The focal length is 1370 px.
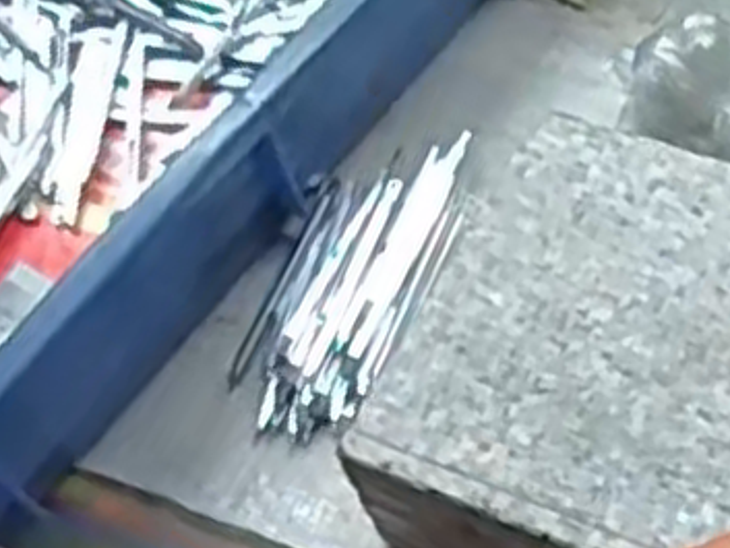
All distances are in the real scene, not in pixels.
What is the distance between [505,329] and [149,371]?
0.163 metres

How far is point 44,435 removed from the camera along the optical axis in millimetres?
491

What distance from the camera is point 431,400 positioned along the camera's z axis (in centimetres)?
41.5

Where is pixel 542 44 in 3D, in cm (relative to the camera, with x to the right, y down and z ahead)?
(7.7, -9.8, 59.2)

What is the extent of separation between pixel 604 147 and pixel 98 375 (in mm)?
194

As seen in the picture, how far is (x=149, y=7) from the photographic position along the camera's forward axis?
0.634m

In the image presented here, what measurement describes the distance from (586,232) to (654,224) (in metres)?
0.022

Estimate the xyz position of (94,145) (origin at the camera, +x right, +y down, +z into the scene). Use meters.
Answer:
(-0.109, -0.052, 0.603)

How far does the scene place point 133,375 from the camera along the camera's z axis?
1.707 feet

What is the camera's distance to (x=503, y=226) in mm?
443

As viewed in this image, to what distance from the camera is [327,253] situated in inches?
21.08

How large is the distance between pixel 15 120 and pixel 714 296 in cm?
32.8

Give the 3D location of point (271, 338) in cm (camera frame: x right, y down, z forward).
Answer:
(-3.3, 2.5, 52.8)

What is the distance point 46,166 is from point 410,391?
0.800 feet

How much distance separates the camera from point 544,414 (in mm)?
403

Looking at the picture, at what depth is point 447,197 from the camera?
0.533 metres

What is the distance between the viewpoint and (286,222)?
55.6 cm
